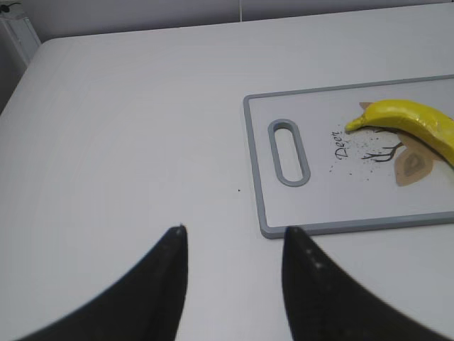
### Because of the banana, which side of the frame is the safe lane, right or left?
left

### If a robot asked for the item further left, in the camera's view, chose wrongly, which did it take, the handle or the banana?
the banana

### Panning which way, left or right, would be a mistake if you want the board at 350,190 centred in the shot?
left

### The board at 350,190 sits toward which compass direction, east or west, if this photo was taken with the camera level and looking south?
west

